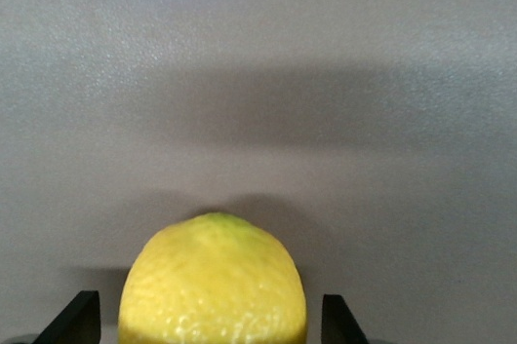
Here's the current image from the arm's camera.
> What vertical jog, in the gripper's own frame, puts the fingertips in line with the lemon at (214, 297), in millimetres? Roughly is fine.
Up: 32 millimetres.
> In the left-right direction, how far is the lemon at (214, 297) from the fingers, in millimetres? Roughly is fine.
Right: 5 millimetres.
